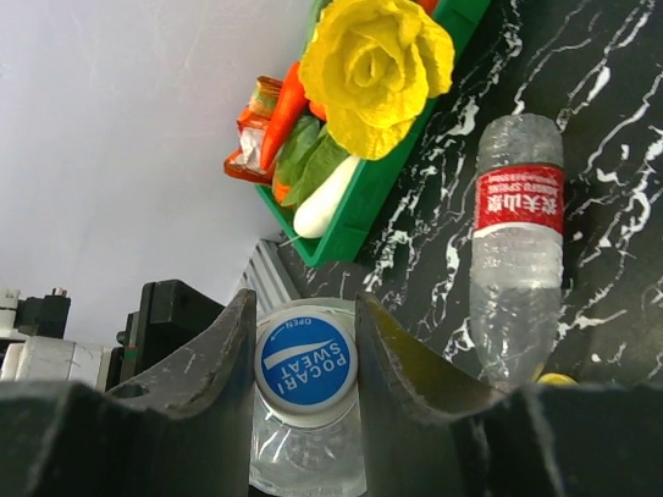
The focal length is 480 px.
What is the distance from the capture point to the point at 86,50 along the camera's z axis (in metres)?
0.570

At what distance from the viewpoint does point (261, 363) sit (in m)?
0.126

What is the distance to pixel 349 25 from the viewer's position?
401 millimetres

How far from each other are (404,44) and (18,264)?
2.056 ft

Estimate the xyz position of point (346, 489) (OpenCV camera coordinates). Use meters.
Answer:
(0.005, 0.079, 0.157)

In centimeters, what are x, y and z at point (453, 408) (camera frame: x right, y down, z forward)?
(1.6, 2.1, 6.5)

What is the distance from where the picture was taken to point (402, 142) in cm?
52.5

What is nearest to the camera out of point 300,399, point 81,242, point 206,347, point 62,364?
point 206,347

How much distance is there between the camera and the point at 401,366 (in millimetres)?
88

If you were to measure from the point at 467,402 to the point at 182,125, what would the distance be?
2.195ft

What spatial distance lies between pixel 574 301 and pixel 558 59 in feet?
0.679

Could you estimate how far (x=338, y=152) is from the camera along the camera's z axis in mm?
570

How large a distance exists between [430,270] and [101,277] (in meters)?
0.540

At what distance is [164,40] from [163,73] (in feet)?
0.137

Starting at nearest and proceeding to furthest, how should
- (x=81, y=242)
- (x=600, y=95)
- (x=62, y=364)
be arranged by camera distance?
(x=62, y=364)
(x=600, y=95)
(x=81, y=242)

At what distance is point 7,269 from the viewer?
2.255 feet

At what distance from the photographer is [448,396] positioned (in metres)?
0.072

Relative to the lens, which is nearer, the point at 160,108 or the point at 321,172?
the point at 321,172

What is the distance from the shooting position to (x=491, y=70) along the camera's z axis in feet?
1.538

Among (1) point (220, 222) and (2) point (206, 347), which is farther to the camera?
(1) point (220, 222)

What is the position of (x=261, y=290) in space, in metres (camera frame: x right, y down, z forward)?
(-0.114, 0.068, 0.782)

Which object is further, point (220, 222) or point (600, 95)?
point (220, 222)

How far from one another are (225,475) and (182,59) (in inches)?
24.79
